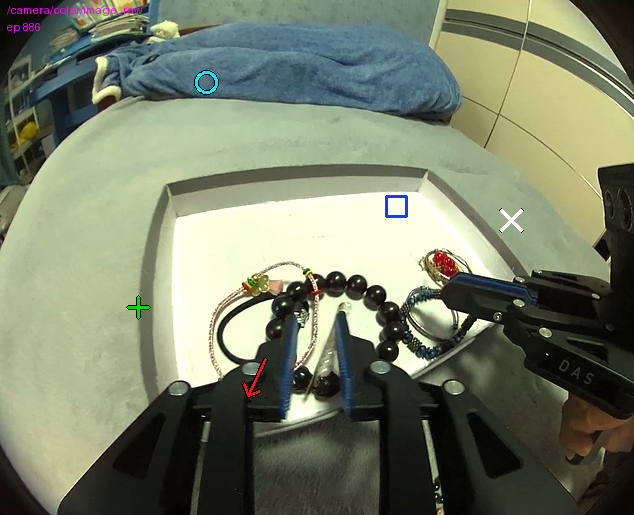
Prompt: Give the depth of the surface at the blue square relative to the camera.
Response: Approximately 256 millimetres.

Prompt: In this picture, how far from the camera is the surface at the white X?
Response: Approximately 329 millimetres.

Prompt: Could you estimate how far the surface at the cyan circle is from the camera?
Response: Approximately 559 millimetres.

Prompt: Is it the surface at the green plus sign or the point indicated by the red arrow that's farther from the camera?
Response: The surface at the green plus sign.

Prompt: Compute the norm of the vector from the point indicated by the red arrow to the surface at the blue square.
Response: Approximately 242 millimetres.

